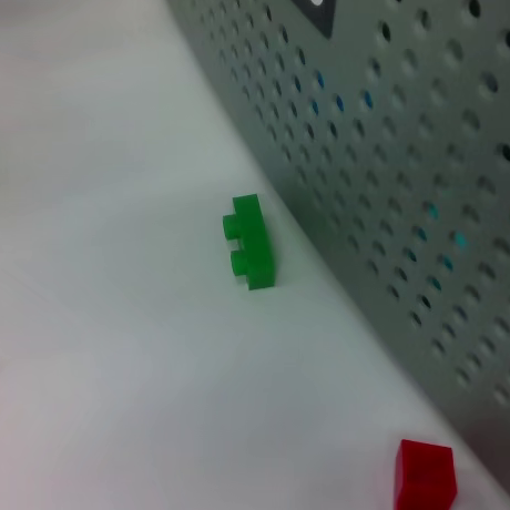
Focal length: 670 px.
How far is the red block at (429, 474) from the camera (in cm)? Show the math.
True size: about 1.7 cm
Edge pixels: (395, 474), (456, 474)
Size in pixels = 456 - 395 = 61 px
Depth = focal length * true size / size in pixels = 670 * 1.7 / 61 = 18.7 cm
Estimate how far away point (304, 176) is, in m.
0.216
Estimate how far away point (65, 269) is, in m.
0.239
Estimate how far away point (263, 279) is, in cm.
23.2
